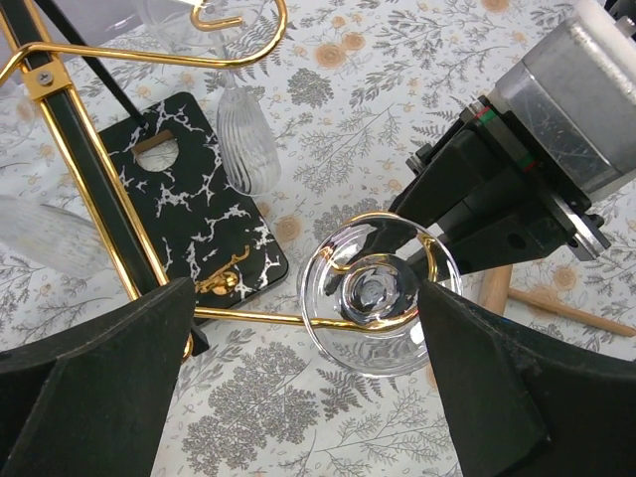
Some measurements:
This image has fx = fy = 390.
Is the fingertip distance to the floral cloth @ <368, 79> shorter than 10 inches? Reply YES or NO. NO
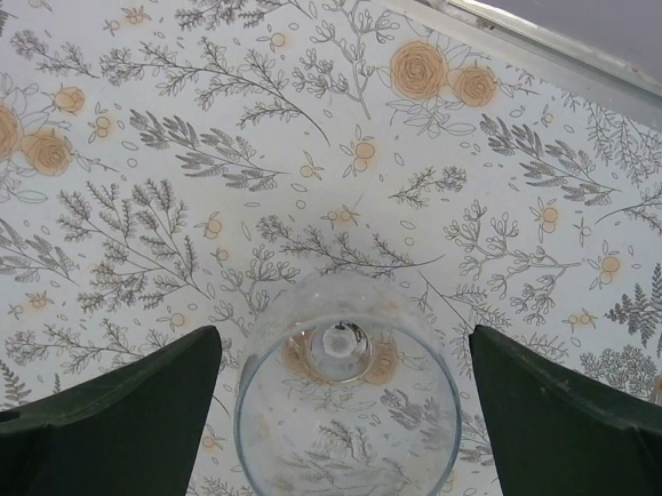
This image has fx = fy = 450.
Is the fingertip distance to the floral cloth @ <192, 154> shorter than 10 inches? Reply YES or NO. YES
